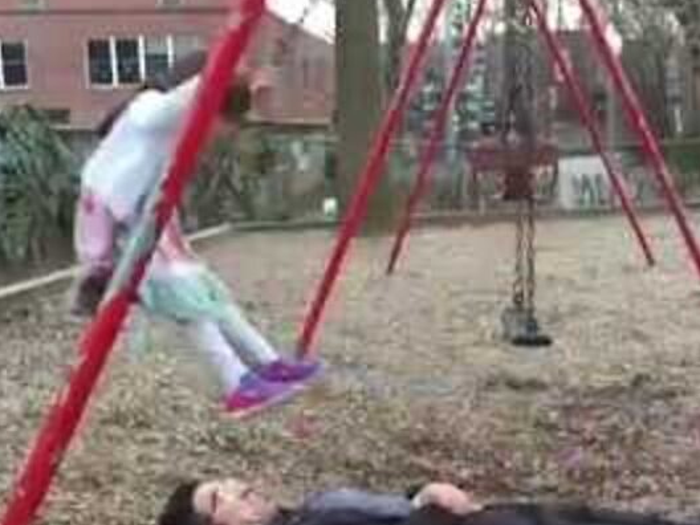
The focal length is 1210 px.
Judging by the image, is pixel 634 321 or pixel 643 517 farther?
pixel 634 321

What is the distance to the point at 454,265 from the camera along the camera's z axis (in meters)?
10.1

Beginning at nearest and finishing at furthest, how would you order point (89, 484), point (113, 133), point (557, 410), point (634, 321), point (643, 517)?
1. point (643, 517)
2. point (113, 133)
3. point (89, 484)
4. point (557, 410)
5. point (634, 321)

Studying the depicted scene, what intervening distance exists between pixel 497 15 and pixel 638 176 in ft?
33.4

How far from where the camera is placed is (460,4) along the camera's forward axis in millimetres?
9099

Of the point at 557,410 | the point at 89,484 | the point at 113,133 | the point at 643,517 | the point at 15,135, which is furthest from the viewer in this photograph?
the point at 15,135

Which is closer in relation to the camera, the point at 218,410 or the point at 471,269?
the point at 218,410

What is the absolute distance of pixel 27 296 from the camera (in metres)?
7.49

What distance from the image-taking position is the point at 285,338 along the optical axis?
6653mm

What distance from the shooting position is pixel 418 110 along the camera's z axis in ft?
59.4

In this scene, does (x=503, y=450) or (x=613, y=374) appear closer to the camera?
(x=503, y=450)

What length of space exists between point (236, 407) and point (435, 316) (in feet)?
11.6

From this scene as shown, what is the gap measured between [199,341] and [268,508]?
32.4 inches

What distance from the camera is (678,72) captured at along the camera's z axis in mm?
22734

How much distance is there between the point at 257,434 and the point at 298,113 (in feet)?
31.9

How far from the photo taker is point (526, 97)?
17.1 ft

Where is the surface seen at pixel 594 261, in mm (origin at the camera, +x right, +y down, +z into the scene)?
(2067, -12, 10165)

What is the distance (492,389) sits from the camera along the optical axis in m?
5.21

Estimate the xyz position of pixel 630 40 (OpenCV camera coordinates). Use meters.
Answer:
(5.08, -4.05, 21.92)

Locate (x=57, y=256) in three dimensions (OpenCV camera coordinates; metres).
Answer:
(-1.99, -0.03, 8.64)

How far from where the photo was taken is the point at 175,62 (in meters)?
3.23

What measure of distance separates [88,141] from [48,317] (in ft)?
5.50

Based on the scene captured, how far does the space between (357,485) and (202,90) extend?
1978mm
